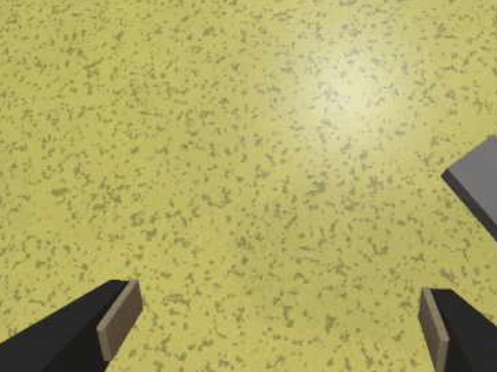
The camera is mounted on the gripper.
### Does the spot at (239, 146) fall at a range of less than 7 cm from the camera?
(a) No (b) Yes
(a)

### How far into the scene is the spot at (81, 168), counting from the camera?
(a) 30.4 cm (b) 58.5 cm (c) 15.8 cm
(c)

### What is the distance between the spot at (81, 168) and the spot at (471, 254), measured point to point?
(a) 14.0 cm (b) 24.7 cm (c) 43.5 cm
(a)

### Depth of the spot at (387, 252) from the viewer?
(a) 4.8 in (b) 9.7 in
(a)

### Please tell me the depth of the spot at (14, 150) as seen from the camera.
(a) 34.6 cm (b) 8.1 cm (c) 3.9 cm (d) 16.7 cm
(d)

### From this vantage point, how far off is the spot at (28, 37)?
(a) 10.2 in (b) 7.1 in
(b)

